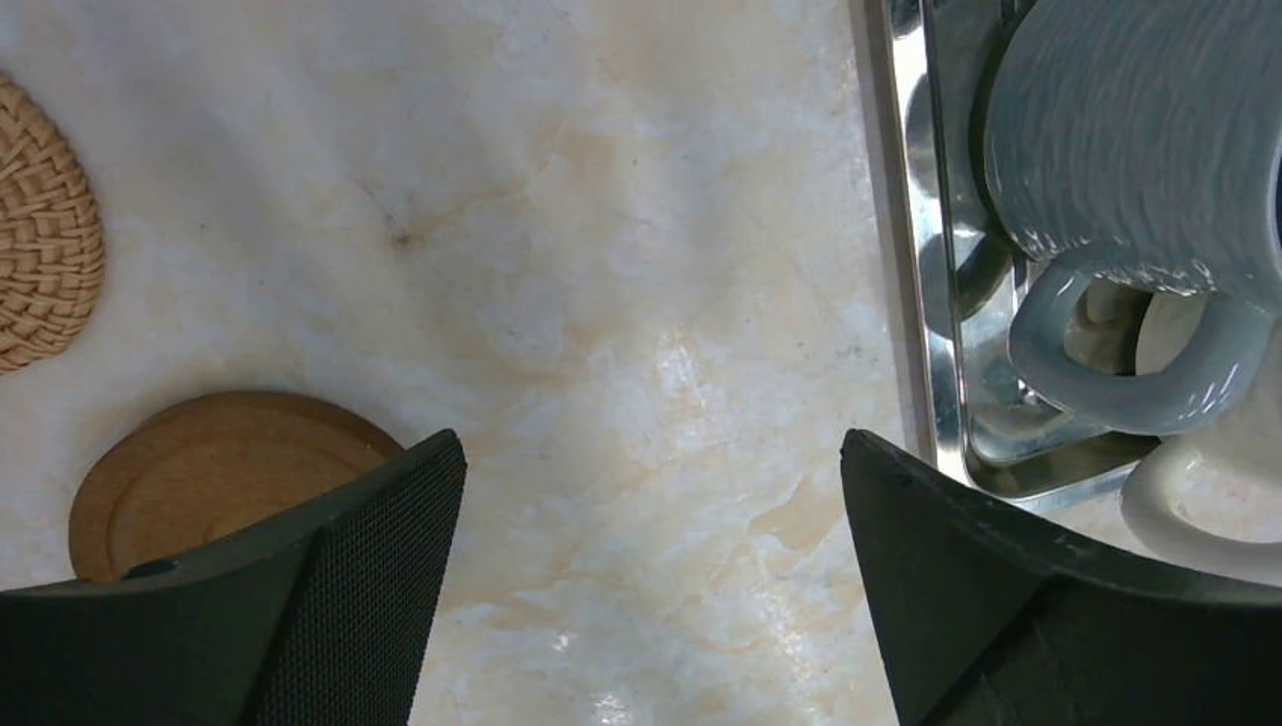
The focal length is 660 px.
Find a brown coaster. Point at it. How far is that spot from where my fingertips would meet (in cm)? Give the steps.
Where the fingertips would meet: at (652, 448), depth: about 14.9 cm
Brown coaster: at (233, 454), depth: about 19.7 cm
Ahead = object depth - fingertip depth = 19.7 - 14.9 = 4.8 cm
Right of the fingertips: about -12.7 cm
Down from the fingertips: about 0.8 cm
Total distance = sqrt(ahead^2 + right^2 + down^2) = sqrt(4.8^2 + (-12.7)^2 + 0.8^2) = 13.6 cm
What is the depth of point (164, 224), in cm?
18.0
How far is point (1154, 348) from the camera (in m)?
0.22
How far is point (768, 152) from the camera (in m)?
0.20
